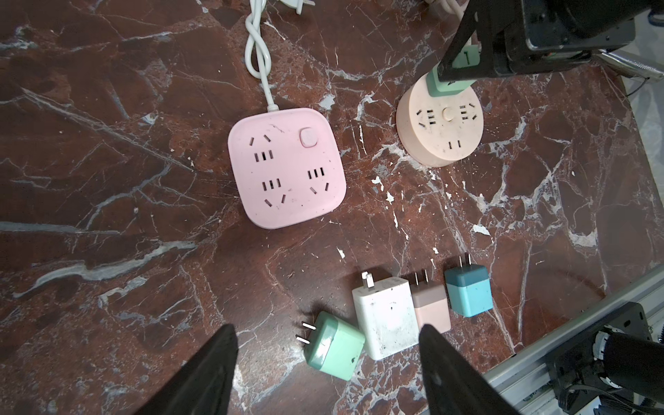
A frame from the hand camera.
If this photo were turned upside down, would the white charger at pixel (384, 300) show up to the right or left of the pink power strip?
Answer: Left
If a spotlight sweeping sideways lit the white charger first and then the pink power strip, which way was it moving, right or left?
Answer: Left
